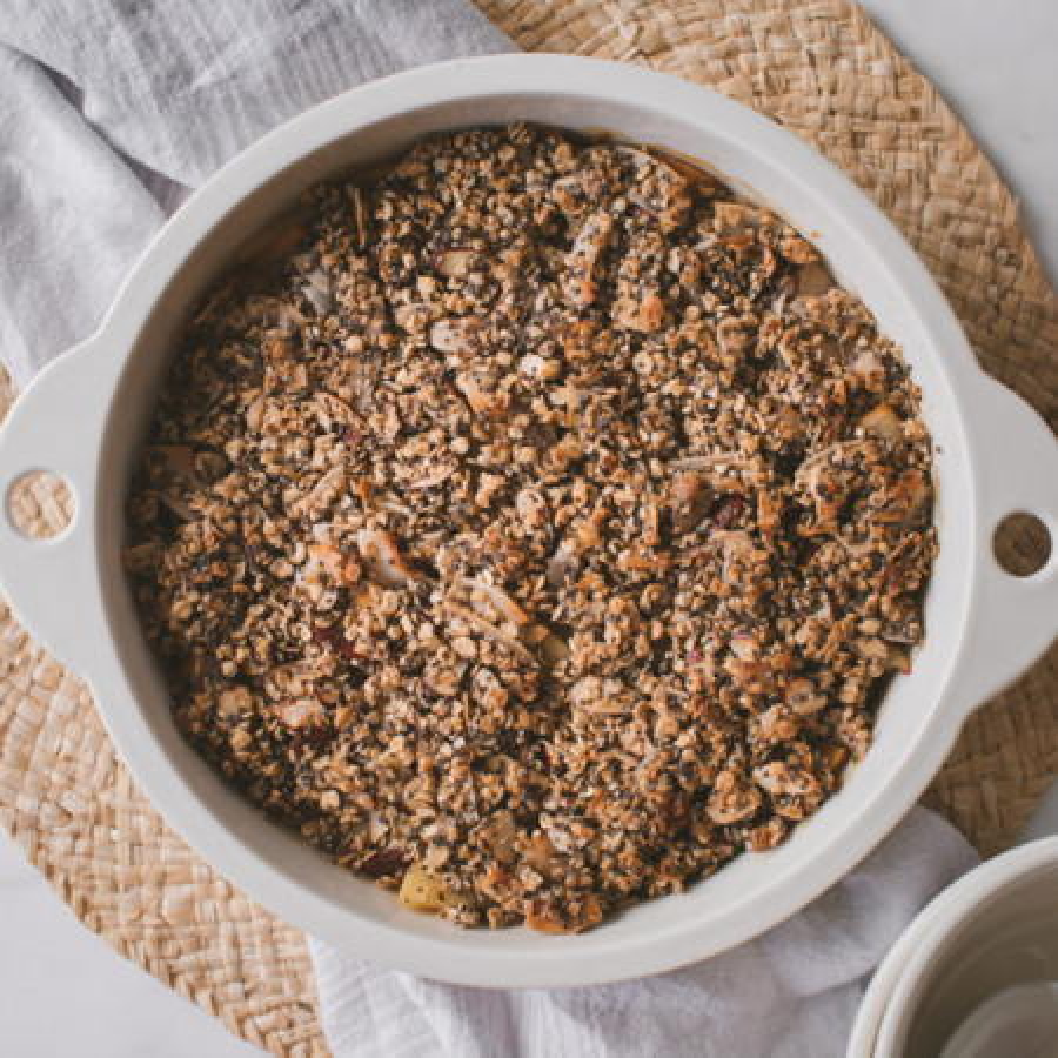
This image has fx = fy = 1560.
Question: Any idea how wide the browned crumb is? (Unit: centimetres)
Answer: ~23.0 cm

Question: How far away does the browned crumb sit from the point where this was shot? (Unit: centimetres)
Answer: ~44.1 cm

